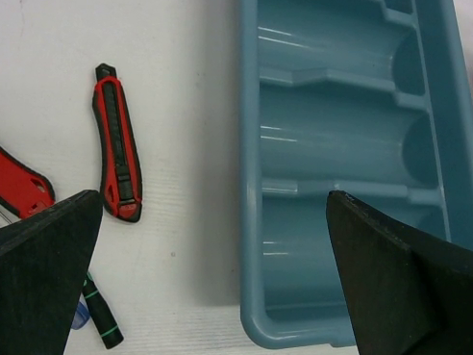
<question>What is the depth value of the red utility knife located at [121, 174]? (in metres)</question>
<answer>0.347 m.</answer>
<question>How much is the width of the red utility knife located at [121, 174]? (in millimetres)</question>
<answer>31 mm.</answer>
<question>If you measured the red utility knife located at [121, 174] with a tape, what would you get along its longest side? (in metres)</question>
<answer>0.152 m.</answer>
